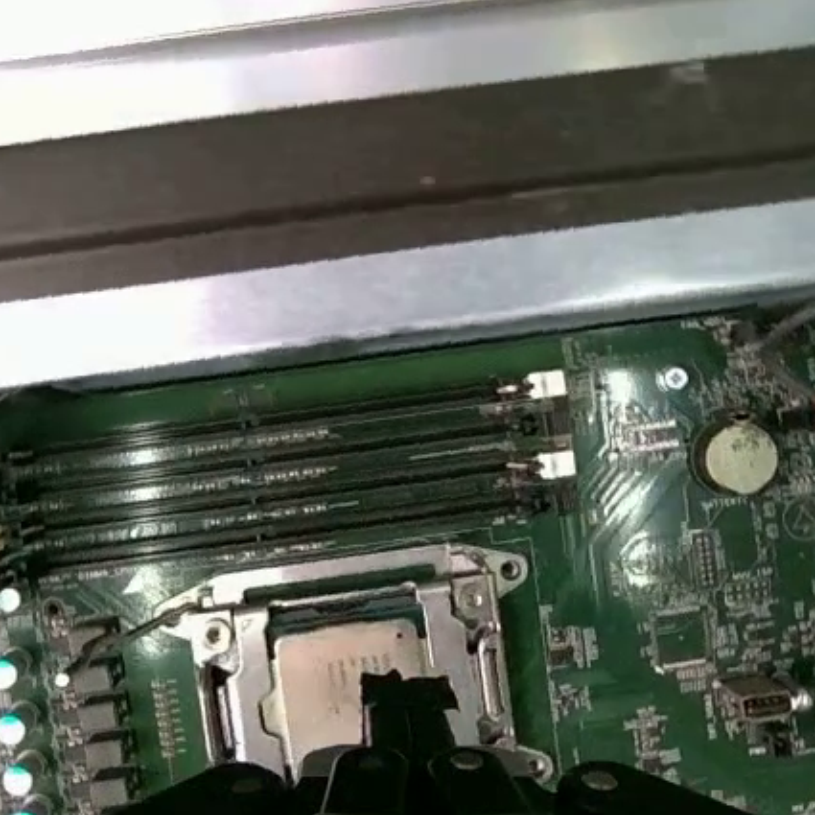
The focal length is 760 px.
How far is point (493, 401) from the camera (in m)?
0.21
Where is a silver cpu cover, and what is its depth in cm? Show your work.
Position in the image: (284, 637)
Opposite edges: (197, 681), (501, 642)
Apparent span = sqrt((501 - 197)^2 + (681 - 642)^2) = 306 px
Physical span ≈ 8.3 cm
Distance from the camera = focal length * physical span / apparent span = 760 * 8.3 / 306 = 20.6 cm
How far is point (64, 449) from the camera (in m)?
0.20
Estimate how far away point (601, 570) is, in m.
0.21
